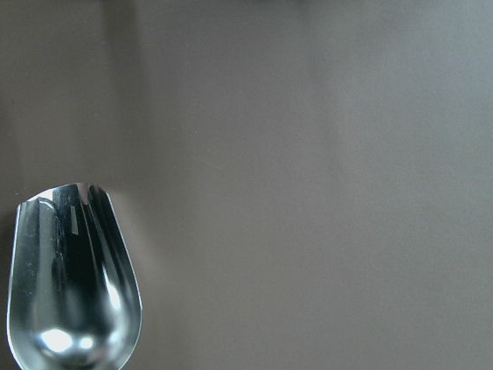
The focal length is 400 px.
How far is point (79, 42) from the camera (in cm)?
31.4
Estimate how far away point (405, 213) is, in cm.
30.9
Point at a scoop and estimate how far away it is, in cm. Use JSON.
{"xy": [73, 289], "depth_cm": 29.4}
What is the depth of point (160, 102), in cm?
31.3
